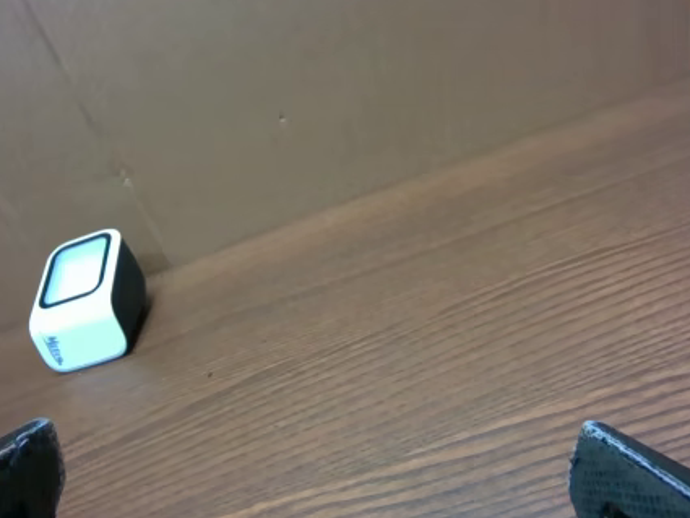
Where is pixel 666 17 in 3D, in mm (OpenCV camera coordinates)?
(356, -269, 601)

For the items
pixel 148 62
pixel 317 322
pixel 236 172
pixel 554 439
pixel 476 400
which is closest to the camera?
pixel 554 439

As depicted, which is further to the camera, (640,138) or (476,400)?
(640,138)

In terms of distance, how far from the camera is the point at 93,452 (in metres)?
0.393

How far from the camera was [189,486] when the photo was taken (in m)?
0.337

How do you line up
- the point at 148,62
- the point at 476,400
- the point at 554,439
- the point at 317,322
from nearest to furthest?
the point at 554,439
the point at 476,400
the point at 317,322
the point at 148,62

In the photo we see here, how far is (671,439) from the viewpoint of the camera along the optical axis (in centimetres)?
27.1

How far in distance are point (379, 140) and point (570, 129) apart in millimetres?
219

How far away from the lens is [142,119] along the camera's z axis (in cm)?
56.5

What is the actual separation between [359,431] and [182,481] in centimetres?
12.2

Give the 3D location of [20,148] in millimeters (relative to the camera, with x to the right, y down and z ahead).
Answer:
(-360, -122, 558)

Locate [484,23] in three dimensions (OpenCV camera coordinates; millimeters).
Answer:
(150, -254, 574)

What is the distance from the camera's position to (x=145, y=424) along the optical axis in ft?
1.322

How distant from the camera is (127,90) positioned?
0.549m

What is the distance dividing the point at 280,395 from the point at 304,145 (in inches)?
12.56

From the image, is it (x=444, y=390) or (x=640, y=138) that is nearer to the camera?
(x=444, y=390)

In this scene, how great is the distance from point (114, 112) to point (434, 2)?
362mm

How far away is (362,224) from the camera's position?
0.577m

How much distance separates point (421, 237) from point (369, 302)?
10.1cm

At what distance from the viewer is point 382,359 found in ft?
1.263

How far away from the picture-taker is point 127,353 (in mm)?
502

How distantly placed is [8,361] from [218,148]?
13.21 inches

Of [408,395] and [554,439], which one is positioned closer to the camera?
[554,439]
